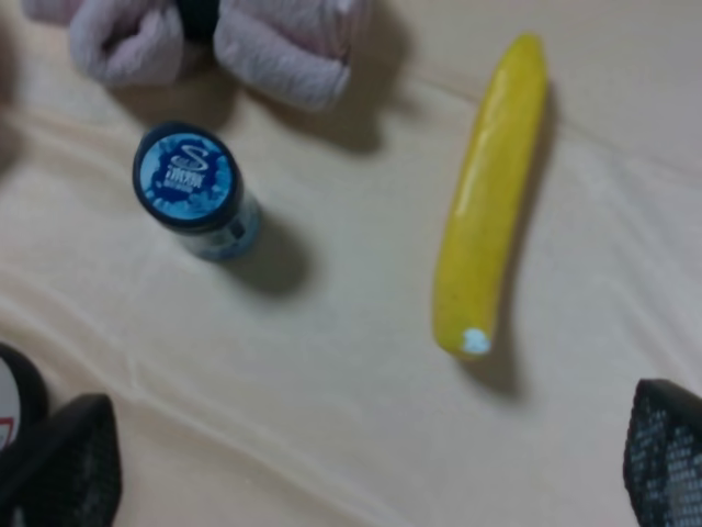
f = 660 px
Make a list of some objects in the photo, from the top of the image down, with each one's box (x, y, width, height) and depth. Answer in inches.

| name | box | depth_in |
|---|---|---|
| pink plush toy | [22, 0, 349, 111] | 13.4 |
| yellow banana | [433, 34, 114, 325] | 13.4 |
| small blue bottle | [133, 122, 127, 139] | 12.0 |

